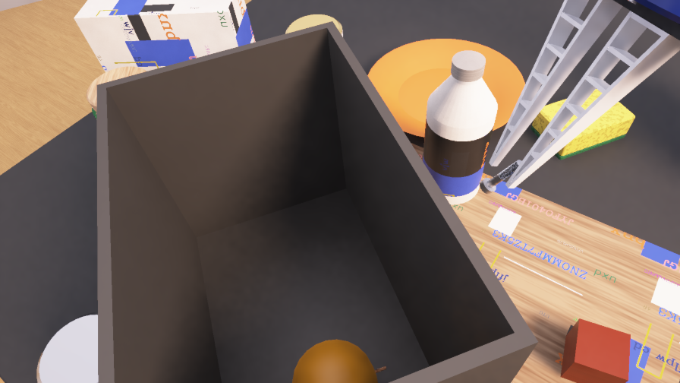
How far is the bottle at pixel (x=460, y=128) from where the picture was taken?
Around 442 millimetres.
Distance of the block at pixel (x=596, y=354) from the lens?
It's 379 millimetres away.
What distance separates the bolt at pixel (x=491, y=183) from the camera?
That's 331 millimetres.
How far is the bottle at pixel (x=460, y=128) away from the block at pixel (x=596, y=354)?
225 millimetres
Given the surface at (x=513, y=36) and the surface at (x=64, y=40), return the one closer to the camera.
The closer one is the surface at (x=513, y=36).
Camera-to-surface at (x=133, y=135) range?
Depth: 399 millimetres.
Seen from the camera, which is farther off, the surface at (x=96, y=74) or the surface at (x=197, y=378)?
The surface at (x=96, y=74), it's more distant.
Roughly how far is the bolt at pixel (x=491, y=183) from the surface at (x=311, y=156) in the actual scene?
Around 221 millimetres, point to point.
